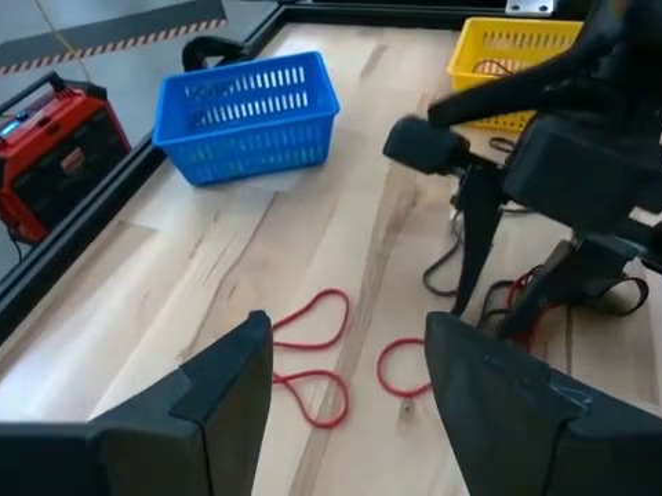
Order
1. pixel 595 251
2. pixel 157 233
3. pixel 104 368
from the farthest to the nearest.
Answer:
pixel 157 233 > pixel 104 368 > pixel 595 251

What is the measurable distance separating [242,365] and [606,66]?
8.46 inches

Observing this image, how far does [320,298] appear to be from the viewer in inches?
12.10

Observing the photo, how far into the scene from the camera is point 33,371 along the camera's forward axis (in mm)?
283

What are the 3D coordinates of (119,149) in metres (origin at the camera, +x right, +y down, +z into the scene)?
(-0.795, -0.370, 1.636)

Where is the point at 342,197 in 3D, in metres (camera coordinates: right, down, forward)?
(0.009, -0.041, 0.372)

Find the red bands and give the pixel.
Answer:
(312,338)

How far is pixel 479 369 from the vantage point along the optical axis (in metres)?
0.08

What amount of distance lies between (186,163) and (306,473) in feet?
0.84

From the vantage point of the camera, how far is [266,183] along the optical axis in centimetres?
39.1

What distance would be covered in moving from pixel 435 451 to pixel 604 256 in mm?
131

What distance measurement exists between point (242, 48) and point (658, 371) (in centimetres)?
48.7

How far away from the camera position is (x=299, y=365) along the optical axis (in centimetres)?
27.5

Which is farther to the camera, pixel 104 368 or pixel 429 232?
pixel 429 232

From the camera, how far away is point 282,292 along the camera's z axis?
0.31m

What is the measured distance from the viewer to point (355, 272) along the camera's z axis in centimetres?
32.0

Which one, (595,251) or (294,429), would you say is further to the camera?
(294,429)

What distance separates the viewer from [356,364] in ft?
0.89
